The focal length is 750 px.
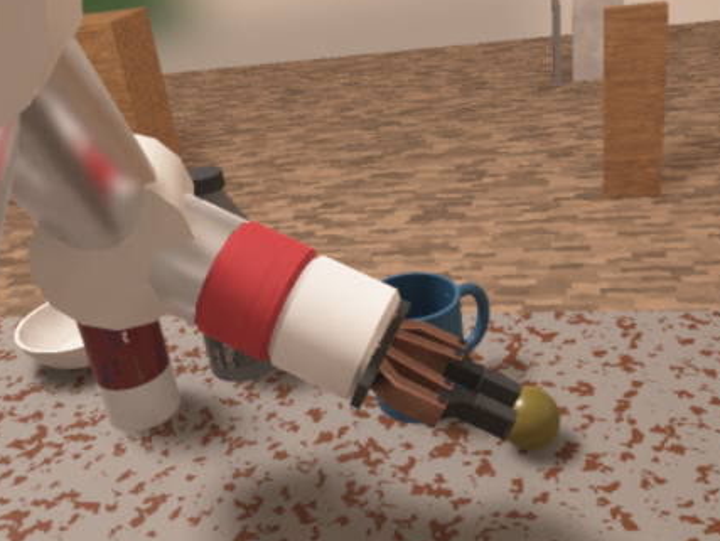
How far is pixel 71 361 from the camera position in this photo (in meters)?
0.66

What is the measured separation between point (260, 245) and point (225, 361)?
9.93 inches

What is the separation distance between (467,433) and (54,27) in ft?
1.32

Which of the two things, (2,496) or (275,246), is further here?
(2,496)

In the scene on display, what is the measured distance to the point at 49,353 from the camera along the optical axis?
0.65 m

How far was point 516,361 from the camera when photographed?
621 millimetres

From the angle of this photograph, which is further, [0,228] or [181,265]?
[181,265]

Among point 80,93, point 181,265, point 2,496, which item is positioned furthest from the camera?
point 2,496

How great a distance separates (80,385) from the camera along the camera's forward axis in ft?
2.20

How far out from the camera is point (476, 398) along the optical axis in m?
0.41

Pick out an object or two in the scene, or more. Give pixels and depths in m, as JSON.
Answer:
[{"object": "ball", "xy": [535, 420], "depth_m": 0.505}]

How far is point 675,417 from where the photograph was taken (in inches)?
21.29

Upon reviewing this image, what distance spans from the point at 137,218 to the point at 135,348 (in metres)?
0.21

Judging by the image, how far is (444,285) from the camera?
57.6cm

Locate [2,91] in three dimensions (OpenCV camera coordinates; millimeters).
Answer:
(-119, -59, 246)

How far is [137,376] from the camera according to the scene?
58.2 cm

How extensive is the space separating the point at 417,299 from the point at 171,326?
0.28m

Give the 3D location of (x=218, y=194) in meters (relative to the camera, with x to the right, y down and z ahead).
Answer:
(-0.112, -0.060, 0.589)
